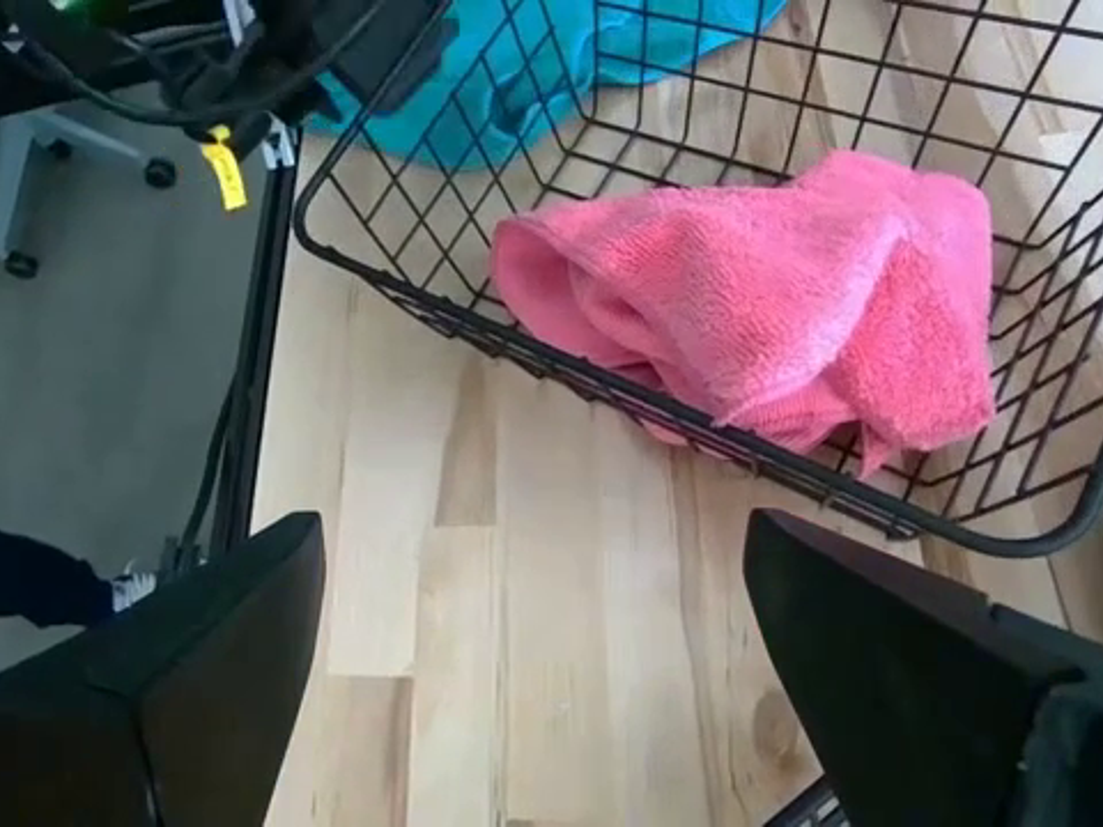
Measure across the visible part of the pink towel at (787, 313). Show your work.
True size ≈ 19.5 cm
Edge pixels: (516, 318), (989, 311)
Size in the image = √((989 - 516)² + (318 - 311)²) = 473 px
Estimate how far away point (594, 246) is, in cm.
31.3
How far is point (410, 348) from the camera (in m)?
0.412
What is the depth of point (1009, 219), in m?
0.348
